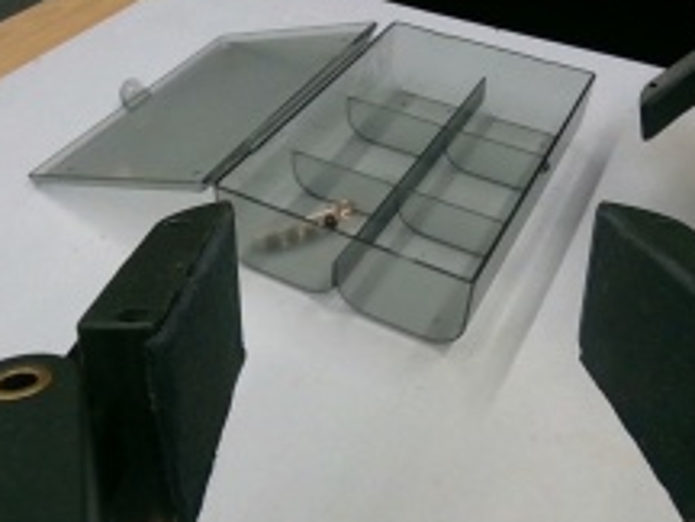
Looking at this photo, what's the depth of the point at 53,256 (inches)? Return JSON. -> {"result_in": 13.4}
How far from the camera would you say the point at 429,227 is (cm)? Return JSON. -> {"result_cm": 34.3}
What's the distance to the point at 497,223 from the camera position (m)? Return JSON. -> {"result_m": 0.320}
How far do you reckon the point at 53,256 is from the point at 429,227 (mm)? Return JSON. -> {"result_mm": 183}
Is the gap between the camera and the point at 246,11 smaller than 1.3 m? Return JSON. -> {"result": true}
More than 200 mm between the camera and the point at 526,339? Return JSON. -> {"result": true}
